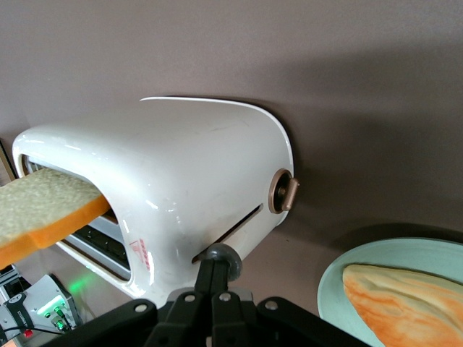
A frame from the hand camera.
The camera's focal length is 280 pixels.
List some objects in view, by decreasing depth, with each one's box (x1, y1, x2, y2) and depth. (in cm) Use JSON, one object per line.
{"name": "light green plate", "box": [318, 238, 463, 347], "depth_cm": 22.3}
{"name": "bread slice", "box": [343, 265, 463, 347], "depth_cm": 22.1}
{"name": "bread slice", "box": [0, 168, 110, 269], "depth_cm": 19.6}
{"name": "white toaster", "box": [13, 97, 298, 307], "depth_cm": 16.1}

